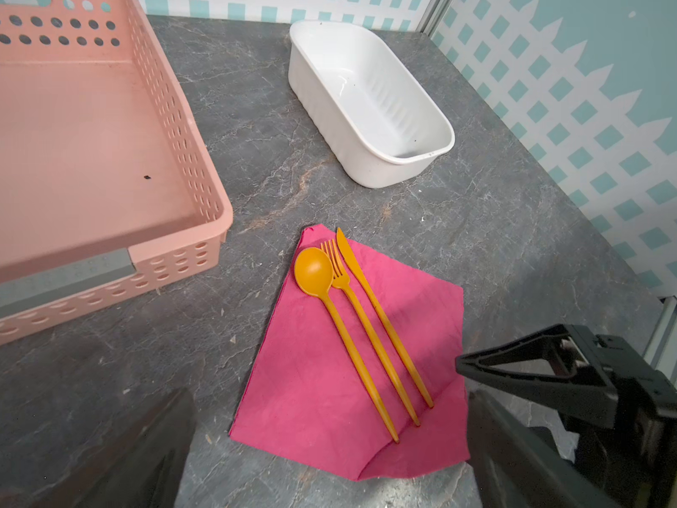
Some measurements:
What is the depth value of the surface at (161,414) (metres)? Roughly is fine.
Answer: It's about 0.08 m away.
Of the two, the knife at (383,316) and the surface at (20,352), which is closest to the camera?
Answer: The surface at (20,352).
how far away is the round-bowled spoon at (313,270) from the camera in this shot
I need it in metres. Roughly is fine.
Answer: The depth is 0.27 m.
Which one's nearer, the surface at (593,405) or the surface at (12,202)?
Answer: The surface at (593,405), by the look of it.
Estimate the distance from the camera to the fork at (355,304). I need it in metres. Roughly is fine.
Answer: Looks like 0.28 m.
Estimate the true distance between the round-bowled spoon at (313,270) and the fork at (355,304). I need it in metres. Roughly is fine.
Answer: Close to 0.05 m.
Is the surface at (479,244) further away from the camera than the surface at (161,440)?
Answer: yes
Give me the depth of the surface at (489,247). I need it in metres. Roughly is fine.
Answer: Its depth is about 0.41 m.
